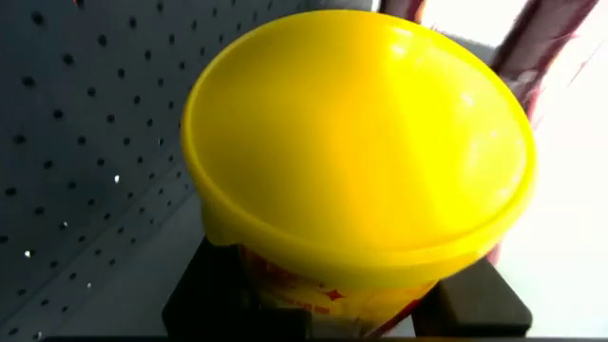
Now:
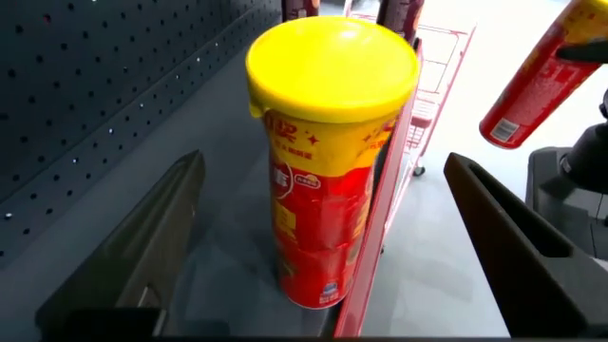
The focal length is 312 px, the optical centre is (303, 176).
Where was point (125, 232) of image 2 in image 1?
on the gripper
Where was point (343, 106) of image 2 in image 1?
moved
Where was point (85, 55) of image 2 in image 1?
[156, 99]
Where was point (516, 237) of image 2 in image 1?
on the gripper
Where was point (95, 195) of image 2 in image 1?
[155, 241]
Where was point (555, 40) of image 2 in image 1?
out of view
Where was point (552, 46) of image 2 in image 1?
out of view
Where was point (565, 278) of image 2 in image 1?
on the gripper
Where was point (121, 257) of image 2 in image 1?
on the gripper
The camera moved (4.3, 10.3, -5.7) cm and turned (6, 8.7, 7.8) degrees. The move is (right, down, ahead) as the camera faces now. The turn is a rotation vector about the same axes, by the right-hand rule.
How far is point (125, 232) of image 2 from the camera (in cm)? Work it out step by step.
Match in image 1: it moves with the camera, so can't triangulate
Depth ≈ 8.1 cm
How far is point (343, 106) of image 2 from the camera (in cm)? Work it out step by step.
Match in image 1: it moved, so can't triangulate
Depth ≈ 11.9 cm
